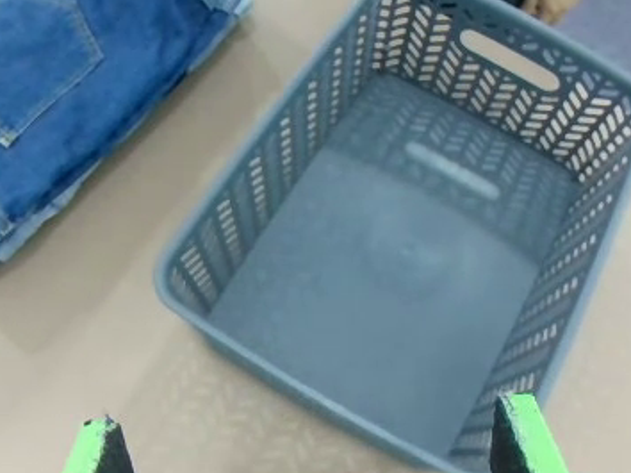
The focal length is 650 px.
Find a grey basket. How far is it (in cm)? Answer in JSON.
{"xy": [394, 256], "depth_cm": 49.1}
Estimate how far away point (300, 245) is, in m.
0.488
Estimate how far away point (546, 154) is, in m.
0.531
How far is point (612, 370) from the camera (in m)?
0.479
